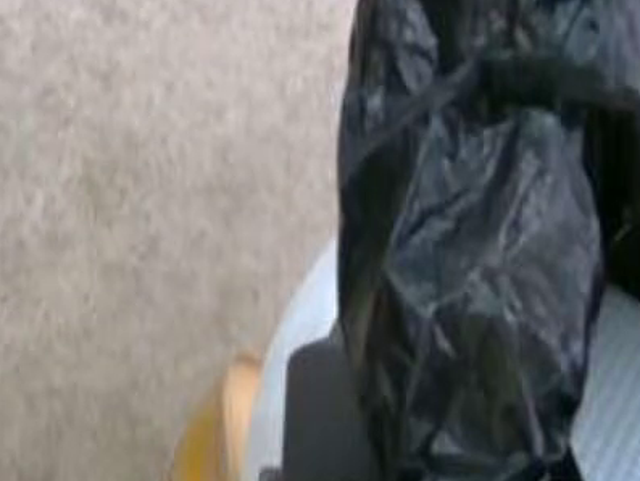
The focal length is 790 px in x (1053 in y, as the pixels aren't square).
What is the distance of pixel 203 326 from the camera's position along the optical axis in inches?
20.10

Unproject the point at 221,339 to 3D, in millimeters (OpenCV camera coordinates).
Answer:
(-63, 49, 511)

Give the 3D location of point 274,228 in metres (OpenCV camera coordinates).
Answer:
(-0.031, -0.005, 0.556)

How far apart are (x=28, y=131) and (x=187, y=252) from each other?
0.120 meters

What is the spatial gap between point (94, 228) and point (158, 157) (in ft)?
0.203

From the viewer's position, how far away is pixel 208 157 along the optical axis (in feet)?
1.843

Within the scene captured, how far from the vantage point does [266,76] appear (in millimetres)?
606

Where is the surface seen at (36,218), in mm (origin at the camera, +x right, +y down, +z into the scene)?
(-179, -10, 504)

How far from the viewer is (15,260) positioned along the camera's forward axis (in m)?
0.488

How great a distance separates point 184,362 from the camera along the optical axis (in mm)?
497

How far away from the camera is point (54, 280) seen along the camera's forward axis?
19.35 inches

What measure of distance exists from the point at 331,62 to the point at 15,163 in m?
0.245

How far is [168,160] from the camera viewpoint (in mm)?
551

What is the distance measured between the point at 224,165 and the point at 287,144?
5.1 cm

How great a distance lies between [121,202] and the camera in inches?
20.75

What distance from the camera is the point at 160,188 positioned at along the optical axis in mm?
540
